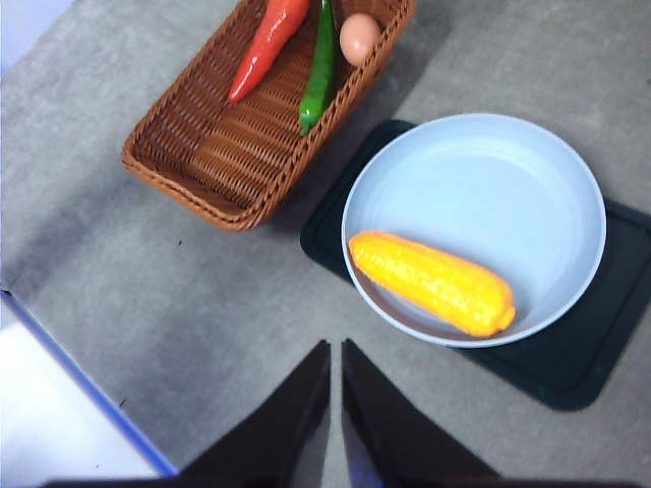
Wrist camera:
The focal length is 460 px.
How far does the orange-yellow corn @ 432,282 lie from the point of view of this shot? 33.2 cm
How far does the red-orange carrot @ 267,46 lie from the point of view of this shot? 48.9 cm
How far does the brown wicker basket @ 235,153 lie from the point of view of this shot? 48.5 cm
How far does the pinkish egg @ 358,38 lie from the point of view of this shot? 45.4 cm
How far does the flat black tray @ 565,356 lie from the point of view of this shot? 32.8 cm
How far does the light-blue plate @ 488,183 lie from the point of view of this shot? 39.5 cm
